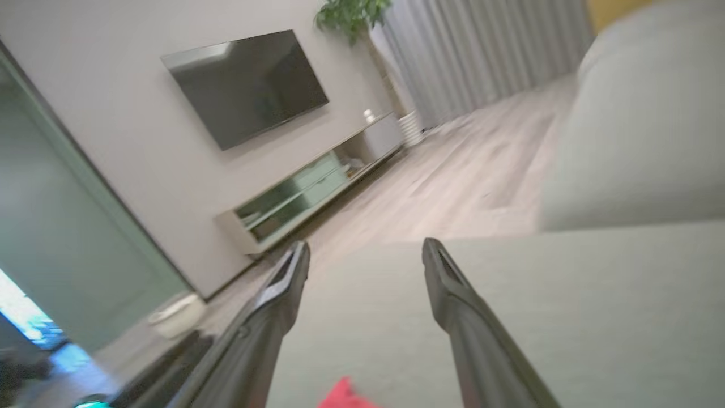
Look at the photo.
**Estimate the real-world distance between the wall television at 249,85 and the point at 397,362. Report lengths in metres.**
2.50 metres

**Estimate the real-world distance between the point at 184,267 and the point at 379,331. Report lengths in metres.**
2.05 metres

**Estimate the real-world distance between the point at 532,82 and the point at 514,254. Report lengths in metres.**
3.37 metres

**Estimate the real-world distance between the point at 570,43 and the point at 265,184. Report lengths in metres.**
3.08 metres

